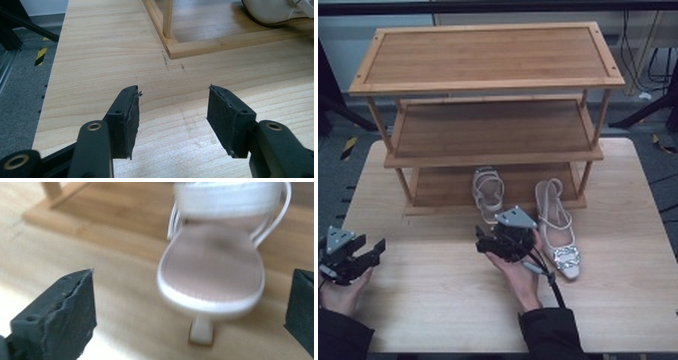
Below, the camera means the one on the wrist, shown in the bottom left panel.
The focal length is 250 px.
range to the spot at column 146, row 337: 17 cm
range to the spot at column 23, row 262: 23 cm
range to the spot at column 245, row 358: 15 cm
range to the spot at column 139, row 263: 22 cm
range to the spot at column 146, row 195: 29 cm
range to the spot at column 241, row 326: 16 cm
